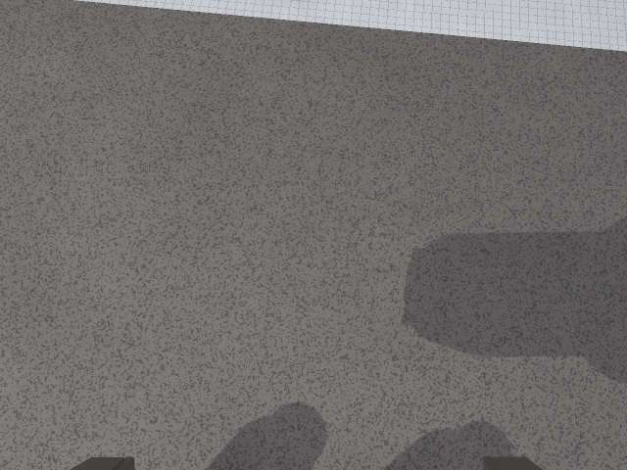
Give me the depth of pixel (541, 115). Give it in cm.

38.3 cm

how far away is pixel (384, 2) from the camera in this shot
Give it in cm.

149.7 cm

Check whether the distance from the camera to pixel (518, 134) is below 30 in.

yes

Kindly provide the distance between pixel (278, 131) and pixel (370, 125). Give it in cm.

6.2 cm

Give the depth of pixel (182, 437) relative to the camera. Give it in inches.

12.8 in

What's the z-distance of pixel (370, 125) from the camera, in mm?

385 mm

